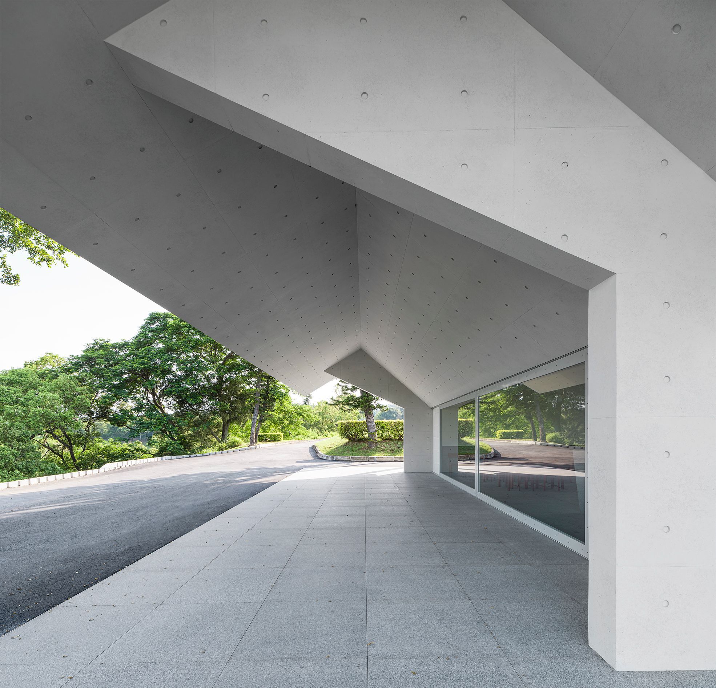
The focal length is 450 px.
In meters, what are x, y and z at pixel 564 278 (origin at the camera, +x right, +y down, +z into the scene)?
(1.70, -0.54, 3.74)

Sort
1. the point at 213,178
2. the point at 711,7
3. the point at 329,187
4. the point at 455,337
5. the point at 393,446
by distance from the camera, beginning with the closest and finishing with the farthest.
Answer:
the point at 711,7
the point at 213,178
the point at 329,187
the point at 455,337
the point at 393,446

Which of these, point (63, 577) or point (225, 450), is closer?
point (63, 577)

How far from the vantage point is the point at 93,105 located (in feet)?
12.0

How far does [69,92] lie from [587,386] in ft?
21.5

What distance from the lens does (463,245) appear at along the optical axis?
5.61m

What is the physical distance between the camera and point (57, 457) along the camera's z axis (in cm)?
2708

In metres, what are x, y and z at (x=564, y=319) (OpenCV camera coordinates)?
(2.52, -0.30, 5.54)

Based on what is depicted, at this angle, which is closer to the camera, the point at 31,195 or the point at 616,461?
the point at 616,461

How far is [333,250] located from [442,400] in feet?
30.1

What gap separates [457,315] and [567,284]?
3.01m

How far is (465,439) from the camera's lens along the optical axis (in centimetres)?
1351

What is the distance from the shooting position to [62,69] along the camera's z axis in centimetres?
332

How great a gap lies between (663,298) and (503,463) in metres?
7.13

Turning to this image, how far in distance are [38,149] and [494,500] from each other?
33.8 ft

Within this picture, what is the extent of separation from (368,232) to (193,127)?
380cm

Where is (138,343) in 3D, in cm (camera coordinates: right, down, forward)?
(-1537, -5, 3188)

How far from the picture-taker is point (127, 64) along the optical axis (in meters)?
3.35

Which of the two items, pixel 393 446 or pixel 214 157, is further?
pixel 393 446

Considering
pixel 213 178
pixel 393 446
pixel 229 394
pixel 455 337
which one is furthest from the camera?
pixel 229 394

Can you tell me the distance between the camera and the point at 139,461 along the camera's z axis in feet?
79.3

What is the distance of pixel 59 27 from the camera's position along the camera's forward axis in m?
3.05

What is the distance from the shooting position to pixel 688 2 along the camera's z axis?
9.11 ft
